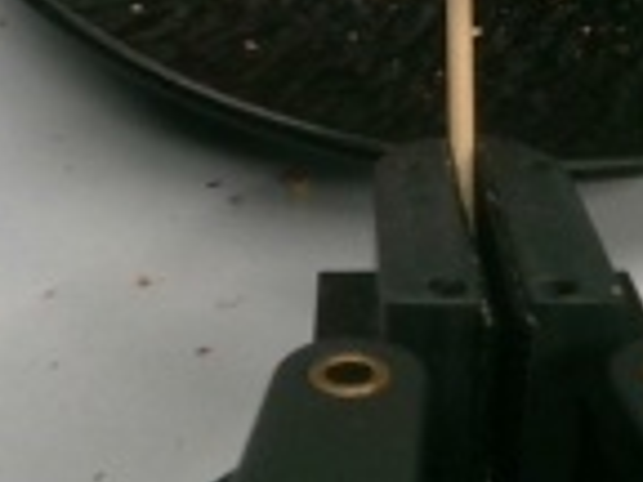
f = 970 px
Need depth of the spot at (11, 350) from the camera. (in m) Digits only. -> 0.14
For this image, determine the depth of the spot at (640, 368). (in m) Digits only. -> 0.07
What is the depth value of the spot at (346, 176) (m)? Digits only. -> 0.17
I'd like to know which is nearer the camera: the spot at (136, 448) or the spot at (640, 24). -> spot at (136, 448)
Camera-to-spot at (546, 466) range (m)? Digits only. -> 0.08
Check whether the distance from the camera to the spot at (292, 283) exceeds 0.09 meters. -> yes
